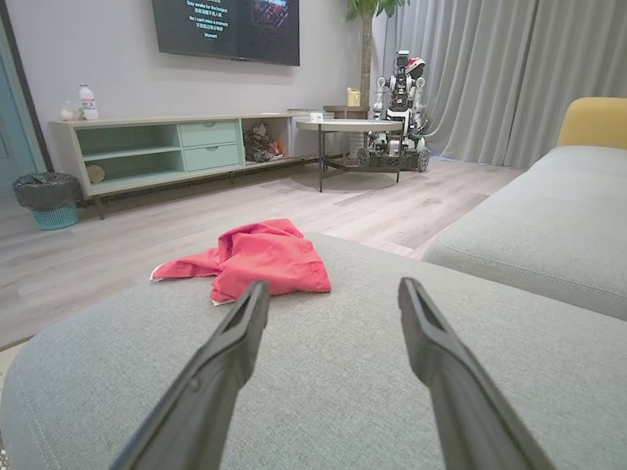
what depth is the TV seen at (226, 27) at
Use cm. 215.0 cm.
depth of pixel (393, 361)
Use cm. 29.3 cm.
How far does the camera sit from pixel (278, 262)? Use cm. 41.5 cm.
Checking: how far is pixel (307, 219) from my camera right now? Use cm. 175.5 cm.
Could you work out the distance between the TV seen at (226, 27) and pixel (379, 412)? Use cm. 251.6 cm.
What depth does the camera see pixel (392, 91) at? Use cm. 263.0 cm.
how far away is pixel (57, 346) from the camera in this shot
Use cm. 36.7 cm.
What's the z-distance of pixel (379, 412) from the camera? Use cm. 24.6 cm.
